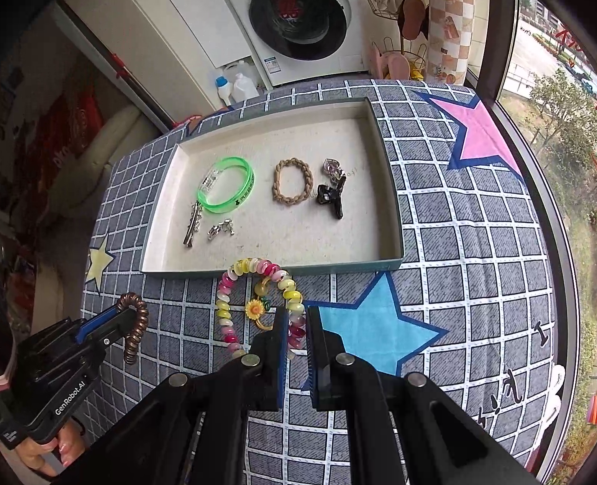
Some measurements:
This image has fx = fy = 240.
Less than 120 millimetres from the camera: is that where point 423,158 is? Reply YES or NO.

NO

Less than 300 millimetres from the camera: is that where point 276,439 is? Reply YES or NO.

YES

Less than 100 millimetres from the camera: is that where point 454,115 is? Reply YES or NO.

NO

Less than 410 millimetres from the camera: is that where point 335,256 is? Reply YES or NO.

YES

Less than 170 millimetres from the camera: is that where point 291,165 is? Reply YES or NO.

NO

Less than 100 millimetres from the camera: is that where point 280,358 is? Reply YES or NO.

YES

